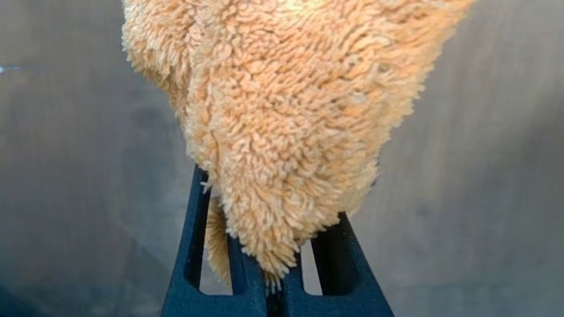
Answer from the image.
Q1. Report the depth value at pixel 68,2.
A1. Around 14.6 inches

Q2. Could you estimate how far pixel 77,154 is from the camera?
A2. Around 16.8 inches

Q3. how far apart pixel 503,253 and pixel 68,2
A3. Around 17.9 inches

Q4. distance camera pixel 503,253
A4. Around 20.6 inches

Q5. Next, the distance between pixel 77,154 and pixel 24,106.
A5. Around 2.3 inches

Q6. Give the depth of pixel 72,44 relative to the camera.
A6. Around 15.2 inches

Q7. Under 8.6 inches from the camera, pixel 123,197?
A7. No

